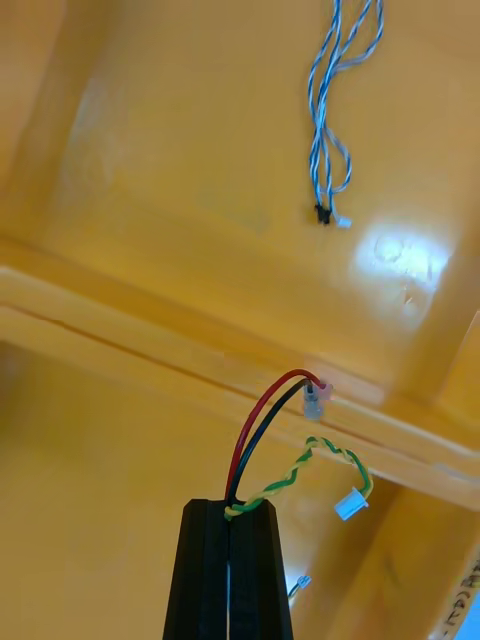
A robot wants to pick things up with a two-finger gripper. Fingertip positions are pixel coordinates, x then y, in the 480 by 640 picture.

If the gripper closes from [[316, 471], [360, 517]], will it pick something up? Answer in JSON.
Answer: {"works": true}

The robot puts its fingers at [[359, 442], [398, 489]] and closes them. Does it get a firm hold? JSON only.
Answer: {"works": false, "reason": "misses"}

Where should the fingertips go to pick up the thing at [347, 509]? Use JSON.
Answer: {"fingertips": [[322, 476], [375, 491]]}

